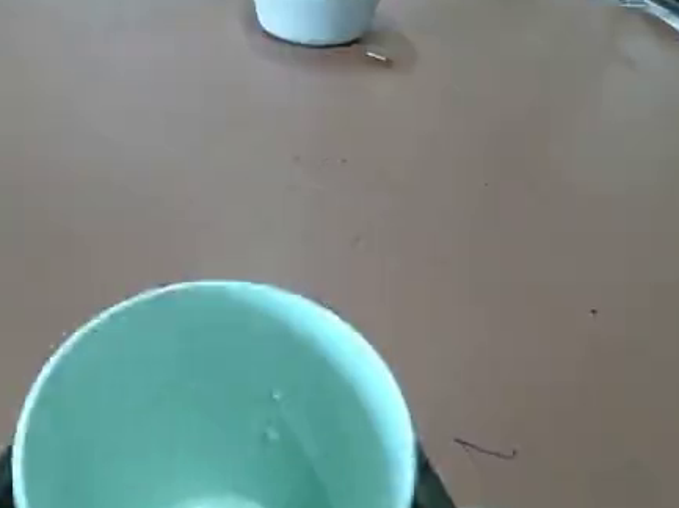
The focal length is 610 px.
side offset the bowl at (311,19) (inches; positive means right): +2.2
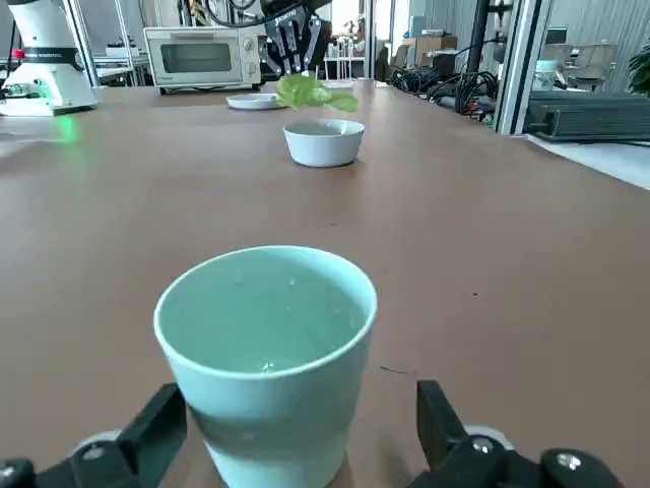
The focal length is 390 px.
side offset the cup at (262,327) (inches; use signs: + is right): -0.8
